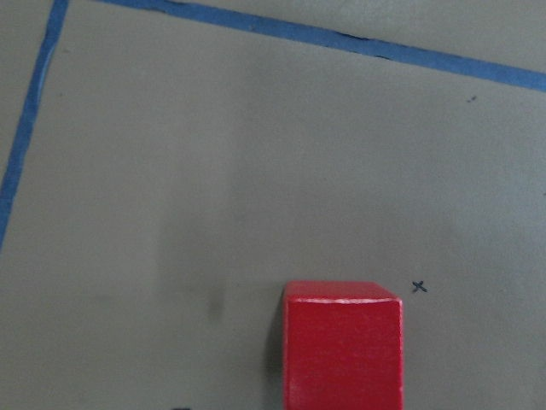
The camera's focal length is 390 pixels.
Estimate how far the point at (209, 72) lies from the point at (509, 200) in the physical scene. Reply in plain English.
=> The 3D distance between the point at (509, 200) and the point at (209, 72) comes to 182 mm.
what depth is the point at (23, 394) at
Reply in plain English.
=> The camera sees the point at (23, 394) at a depth of 222 mm.
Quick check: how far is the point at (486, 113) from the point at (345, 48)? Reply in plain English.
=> The straight-line distance between the point at (486, 113) and the point at (345, 48) is 86 mm.
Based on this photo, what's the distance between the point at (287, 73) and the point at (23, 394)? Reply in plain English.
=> The point at (23, 394) lies at a distance from the point at (287, 73) of about 236 mm.
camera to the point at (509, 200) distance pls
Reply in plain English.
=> The distance from the camera to the point at (509, 200) is 216 mm.
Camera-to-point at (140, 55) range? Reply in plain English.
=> The distance from the camera to the point at (140, 55) comes out to 229 mm.
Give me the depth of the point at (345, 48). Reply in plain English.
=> The point at (345, 48) is at a depth of 223 mm.
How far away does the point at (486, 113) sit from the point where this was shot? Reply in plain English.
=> Relative to the camera, the point at (486, 113) sits at a depth of 218 mm.
